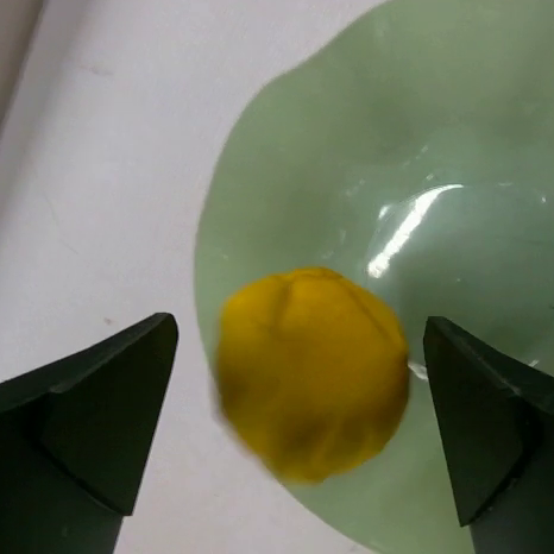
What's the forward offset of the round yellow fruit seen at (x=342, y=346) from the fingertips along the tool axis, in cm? 1.2 centimeters
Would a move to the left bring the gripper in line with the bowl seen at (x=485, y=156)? no
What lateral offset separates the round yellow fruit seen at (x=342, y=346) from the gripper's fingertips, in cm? right by 1.6 centimeters
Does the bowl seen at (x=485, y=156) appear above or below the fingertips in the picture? above
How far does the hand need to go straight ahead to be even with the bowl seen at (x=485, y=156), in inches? 3.7 inches
